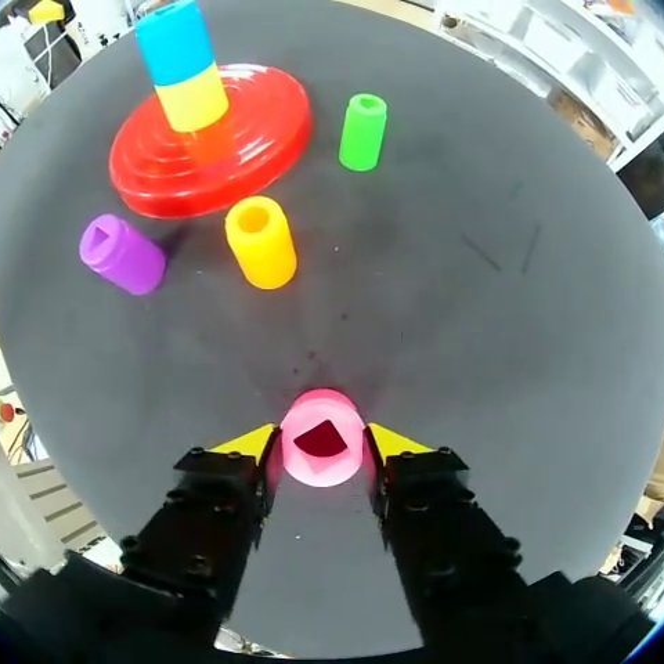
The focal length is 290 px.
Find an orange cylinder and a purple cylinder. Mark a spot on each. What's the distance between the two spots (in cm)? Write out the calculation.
Orange cylinder: pixel (259, 235), depth ≈ 11.6 cm
Purple cylinder: pixel (115, 249), depth ≈ 11.6 cm
Offset in the image plane ≈ 8.1 cm
Depth offset = 11.6 − 11.6 = 0.0 cm
Straight-line distance = √(offset in the image plane² + depth offset²) = √(8.1² + 0.0²) = 8.1 cm
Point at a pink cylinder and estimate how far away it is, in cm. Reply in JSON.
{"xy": [324, 439], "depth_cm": 9.9}
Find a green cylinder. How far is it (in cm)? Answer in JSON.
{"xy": [367, 109], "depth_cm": 13.6}
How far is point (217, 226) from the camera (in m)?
0.172
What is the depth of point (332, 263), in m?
0.172
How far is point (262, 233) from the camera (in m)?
0.116
